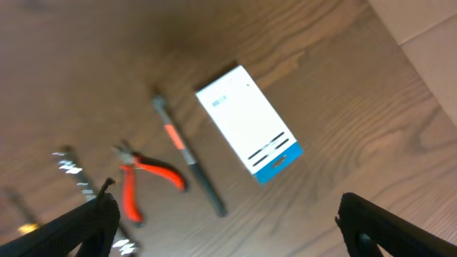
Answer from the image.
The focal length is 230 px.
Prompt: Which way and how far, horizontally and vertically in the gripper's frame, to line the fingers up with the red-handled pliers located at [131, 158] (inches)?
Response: left 5.1, down 3.7

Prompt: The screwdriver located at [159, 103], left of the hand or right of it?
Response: left

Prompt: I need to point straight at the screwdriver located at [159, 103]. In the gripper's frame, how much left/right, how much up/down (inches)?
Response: left 3.7, down 1.3

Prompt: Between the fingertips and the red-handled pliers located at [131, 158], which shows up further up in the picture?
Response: the red-handled pliers located at [131, 158]

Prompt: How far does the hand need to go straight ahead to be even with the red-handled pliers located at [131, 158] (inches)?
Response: 7.5

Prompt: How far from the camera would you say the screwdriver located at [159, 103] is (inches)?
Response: 12.6

